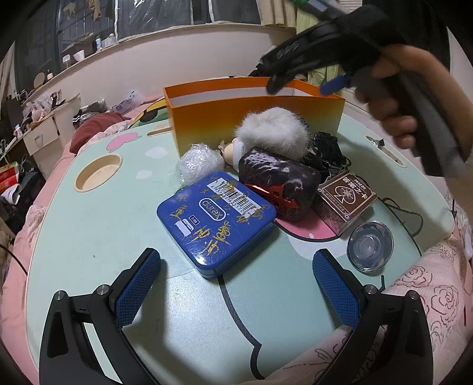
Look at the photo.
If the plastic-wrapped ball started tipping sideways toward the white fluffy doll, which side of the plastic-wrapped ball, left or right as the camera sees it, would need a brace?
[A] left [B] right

B

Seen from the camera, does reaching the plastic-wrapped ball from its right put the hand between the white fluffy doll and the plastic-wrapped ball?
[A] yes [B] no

A

